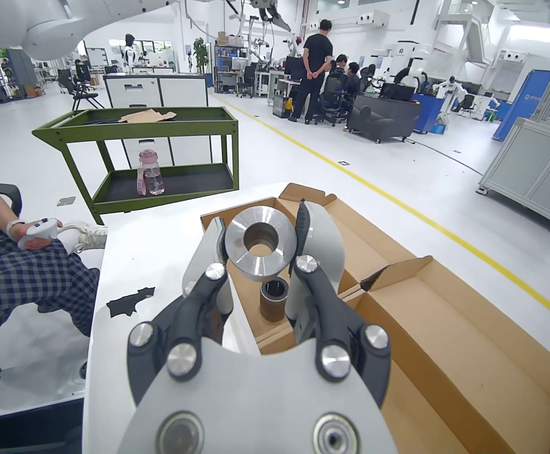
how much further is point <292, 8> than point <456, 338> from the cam 5.43 m
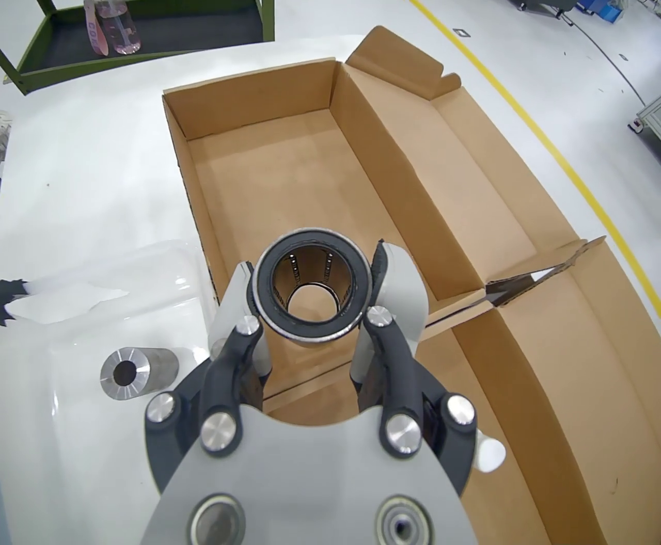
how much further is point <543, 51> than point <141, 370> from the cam 1.69 m
